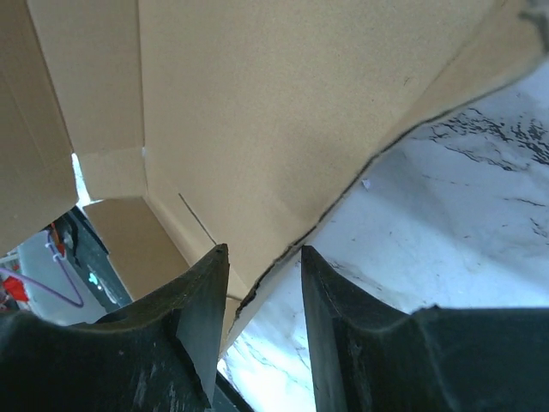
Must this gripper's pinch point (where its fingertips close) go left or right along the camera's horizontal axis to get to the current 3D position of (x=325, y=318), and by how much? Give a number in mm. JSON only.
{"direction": "right", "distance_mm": 17}

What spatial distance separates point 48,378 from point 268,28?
0.178 metres

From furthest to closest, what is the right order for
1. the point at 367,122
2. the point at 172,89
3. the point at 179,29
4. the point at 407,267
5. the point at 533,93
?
the point at 172,89 > the point at 179,29 > the point at 407,267 > the point at 367,122 > the point at 533,93

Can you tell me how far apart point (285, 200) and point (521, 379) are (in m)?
0.188

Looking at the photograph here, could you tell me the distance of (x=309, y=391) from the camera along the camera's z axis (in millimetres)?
272

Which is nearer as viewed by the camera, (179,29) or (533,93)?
(533,93)

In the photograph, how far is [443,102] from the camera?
146 millimetres

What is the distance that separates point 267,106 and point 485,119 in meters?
0.110

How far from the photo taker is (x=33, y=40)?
8.04 inches

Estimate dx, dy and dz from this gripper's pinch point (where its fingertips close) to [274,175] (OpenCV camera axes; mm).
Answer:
(4, -40, 63)

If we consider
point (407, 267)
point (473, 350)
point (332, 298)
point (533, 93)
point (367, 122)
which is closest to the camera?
point (473, 350)

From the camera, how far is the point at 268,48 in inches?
7.03

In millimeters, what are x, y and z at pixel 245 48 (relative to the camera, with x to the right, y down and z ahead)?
(-18, -90, 187)

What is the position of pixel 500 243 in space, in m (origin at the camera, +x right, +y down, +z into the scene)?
(0.102, 0.016, 0.153)

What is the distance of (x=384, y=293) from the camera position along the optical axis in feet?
0.657

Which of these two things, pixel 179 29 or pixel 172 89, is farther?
pixel 172 89

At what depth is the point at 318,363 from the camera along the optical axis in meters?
0.086

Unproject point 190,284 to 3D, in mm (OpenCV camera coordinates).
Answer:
(-25, 22, 97)

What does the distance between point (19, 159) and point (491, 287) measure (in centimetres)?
30.2

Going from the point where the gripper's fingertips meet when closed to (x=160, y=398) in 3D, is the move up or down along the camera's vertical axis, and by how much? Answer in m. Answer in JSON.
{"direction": "down", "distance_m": 0.019}

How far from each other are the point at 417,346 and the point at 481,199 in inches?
5.72

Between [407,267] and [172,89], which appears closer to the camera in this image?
[407,267]

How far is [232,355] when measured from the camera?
0.333 metres

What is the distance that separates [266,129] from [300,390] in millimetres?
215

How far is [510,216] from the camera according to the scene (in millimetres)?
147

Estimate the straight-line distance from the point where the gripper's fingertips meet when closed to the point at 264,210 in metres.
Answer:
0.084

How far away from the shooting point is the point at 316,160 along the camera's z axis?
188 mm
